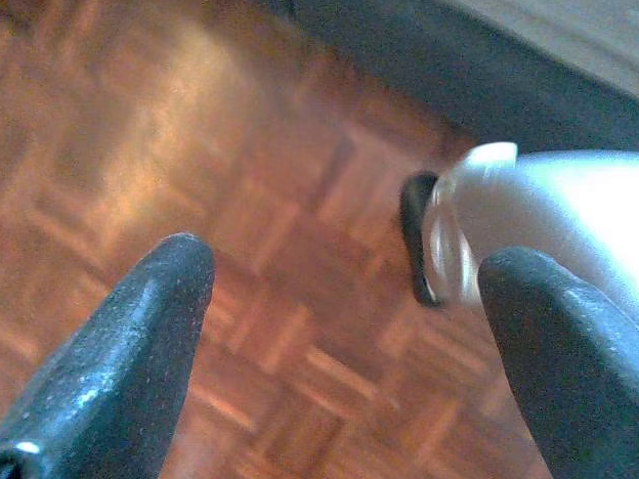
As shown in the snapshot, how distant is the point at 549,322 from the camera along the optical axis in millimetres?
75

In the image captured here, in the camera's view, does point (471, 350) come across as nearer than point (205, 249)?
No

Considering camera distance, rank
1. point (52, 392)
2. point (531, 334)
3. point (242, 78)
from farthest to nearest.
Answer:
point (242, 78), point (531, 334), point (52, 392)

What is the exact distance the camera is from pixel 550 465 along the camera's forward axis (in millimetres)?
73

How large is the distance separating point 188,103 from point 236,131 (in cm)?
8.4

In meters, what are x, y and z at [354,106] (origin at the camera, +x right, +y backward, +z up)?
(0.053, -0.625, 0.200)

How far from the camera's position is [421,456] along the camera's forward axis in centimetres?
63.6

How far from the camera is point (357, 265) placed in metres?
0.63

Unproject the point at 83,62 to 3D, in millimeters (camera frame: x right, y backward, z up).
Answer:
(-365, -634, 273)

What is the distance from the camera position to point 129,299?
0.221 feet

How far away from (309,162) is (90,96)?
0.35 metres

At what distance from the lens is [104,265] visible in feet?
2.10

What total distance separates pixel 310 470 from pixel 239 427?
13.2 cm

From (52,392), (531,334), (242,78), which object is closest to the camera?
(52,392)

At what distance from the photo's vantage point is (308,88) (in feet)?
2.05

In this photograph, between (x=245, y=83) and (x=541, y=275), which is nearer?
(x=541, y=275)

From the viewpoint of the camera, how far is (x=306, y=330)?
2.098 feet

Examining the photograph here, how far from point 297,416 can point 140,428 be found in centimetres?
63.1

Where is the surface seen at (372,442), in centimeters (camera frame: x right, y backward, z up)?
(8.2, -63.8, -31.7)

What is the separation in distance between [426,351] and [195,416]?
0.38 m

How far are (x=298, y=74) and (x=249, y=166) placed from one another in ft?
0.52

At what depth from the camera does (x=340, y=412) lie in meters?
0.64
